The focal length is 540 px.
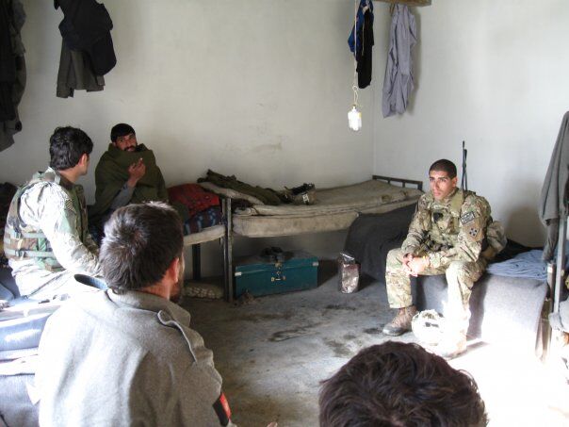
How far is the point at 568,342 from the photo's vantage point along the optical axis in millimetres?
3115

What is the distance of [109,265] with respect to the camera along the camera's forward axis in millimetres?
1419

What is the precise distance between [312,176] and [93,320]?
4451 mm

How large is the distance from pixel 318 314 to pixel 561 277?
178 cm

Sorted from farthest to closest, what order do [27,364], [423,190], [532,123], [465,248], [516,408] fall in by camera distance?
1. [423,190]
2. [532,123]
3. [465,248]
4. [516,408]
5. [27,364]

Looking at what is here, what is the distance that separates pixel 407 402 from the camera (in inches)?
28.5

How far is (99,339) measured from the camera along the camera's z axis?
1.31 m

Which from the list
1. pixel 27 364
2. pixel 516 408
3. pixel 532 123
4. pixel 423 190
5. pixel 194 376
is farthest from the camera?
pixel 423 190

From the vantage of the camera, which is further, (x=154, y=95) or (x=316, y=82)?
(x=316, y=82)

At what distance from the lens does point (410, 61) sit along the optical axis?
5215mm

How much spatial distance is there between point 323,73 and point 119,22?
211 cm

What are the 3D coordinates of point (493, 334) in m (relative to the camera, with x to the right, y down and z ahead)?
(1.36, 0.78, 3.48)

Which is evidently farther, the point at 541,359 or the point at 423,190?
the point at 423,190

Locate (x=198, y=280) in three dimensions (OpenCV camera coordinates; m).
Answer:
(-0.80, 0.62, 4.98)

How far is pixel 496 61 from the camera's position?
4441mm

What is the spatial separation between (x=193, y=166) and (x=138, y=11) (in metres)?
1.39

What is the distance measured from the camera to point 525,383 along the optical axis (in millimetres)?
3059

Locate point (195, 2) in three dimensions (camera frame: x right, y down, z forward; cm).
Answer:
(-79, -187, 475)

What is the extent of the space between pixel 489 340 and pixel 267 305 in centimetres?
174

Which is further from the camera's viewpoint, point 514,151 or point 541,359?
point 514,151

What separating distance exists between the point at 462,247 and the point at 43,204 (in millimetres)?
2559

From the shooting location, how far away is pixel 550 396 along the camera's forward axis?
291cm

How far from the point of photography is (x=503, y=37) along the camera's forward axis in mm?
4355
